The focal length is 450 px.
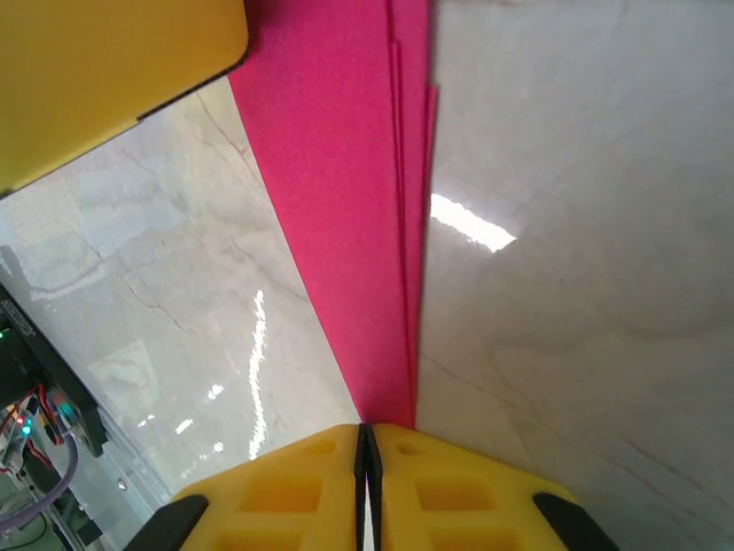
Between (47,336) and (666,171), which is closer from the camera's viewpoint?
(666,171)

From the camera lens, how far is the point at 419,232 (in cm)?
6.4

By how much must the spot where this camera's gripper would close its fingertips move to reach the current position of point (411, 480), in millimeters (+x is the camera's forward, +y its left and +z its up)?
(-26, -6, 5)

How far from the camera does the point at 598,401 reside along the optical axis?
57 millimetres

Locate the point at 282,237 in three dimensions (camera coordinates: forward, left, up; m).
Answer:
(0.087, 0.015, 0.008)

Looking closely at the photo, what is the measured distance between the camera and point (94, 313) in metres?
0.202

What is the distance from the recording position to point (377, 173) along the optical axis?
0.064 m

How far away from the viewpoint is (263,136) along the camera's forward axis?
0.251 ft

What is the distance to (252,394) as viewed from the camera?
0.412 ft

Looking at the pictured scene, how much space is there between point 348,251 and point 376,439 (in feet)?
0.112

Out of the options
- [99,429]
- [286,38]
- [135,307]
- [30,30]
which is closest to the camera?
[30,30]

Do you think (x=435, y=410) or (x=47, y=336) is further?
(x=47, y=336)

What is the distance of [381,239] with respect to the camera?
0.226 feet

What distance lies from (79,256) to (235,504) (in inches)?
6.22

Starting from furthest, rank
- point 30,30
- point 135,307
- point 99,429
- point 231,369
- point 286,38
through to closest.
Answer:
point 99,429, point 135,307, point 231,369, point 286,38, point 30,30

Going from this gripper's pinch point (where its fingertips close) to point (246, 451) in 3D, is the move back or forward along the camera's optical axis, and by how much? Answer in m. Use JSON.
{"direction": "forward", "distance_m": 0.055}

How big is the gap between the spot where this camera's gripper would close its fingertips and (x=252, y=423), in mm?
54

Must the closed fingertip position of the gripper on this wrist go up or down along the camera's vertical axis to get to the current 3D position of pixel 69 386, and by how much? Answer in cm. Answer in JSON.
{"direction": "down", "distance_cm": 3.8}

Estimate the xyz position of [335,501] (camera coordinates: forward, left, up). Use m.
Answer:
(0.061, 0.004, -0.031)

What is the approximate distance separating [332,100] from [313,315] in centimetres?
4.3

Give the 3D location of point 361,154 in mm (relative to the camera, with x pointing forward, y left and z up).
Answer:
(64, 0, 18)

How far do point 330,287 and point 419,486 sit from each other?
0.117 feet

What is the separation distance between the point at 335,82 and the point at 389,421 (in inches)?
2.39

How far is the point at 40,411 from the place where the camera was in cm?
36.6

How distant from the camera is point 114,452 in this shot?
32.5cm

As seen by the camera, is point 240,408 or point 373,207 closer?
point 373,207

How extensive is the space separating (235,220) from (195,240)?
0.021 meters
